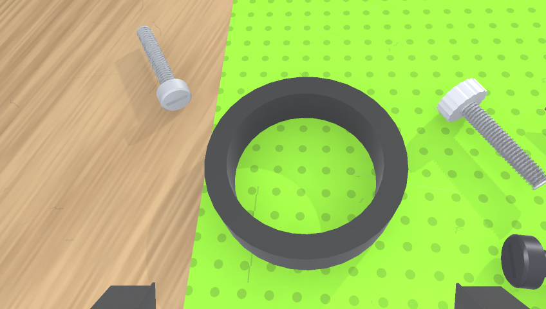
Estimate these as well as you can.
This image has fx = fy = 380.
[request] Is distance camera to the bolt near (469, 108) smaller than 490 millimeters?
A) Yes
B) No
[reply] A
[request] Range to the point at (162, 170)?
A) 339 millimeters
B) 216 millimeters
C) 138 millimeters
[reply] B
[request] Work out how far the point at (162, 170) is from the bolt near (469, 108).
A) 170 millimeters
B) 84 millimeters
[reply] A
